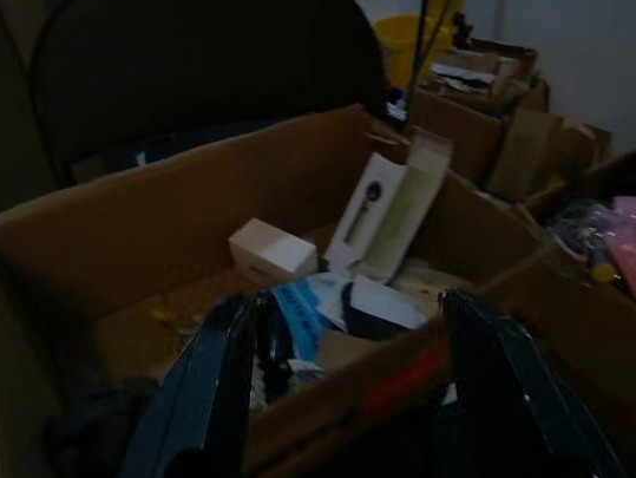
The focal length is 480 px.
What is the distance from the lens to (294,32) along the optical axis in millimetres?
565

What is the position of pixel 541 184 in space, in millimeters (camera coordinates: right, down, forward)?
(487, -118, 1048)

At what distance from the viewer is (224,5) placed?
0.539 meters

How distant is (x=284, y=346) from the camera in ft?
1.557

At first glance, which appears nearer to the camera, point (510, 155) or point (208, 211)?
point (208, 211)

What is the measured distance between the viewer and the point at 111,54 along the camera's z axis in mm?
521

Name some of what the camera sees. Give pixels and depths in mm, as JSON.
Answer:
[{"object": "small white carton", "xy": [275, 253], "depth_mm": 552}, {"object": "opened white product sleeve", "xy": [392, 215], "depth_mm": 521}, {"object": "blue-and-white wrapper", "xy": [305, 318], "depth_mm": 501}]

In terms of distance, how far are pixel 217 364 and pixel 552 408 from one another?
0.172 feet

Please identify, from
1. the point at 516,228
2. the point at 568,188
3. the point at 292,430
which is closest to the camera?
the point at 292,430

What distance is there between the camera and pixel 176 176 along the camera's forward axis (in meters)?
0.508

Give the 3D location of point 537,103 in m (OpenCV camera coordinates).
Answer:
(0.521, -0.322, 1.141)

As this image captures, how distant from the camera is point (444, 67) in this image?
116.7cm

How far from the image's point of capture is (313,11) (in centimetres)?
56.6

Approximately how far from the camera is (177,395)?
0.240 feet

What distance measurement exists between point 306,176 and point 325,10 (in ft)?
0.646

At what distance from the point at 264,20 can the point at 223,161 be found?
172mm

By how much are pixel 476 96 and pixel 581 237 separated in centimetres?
53.4

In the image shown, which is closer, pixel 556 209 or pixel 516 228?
pixel 516 228
